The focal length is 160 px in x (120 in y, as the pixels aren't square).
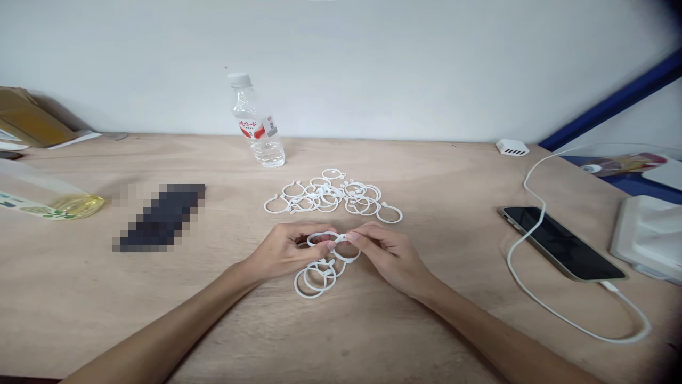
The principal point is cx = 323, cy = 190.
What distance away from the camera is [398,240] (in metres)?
0.196

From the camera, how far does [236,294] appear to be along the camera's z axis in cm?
18.2

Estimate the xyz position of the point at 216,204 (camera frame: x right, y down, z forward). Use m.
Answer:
(-0.211, 0.037, 0.326)

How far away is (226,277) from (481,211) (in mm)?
440

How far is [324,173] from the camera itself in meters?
0.393

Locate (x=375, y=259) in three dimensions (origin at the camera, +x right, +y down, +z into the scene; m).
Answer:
(0.060, 0.104, 0.187)

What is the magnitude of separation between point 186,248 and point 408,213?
38.2 centimetres

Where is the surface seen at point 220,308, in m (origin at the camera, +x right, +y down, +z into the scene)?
(-0.108, 0.164, 0.173)

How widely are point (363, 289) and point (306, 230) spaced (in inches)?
5.05

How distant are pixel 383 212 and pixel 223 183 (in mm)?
352

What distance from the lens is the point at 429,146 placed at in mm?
496

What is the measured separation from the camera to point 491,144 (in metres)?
0.523

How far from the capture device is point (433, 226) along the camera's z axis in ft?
0.945

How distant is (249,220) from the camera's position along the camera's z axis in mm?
297

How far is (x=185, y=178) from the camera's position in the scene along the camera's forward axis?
375 millimetres

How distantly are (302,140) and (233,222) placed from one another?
37.5 cm

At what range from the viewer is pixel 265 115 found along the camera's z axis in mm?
305

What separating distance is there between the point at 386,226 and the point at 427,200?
0.122 metres
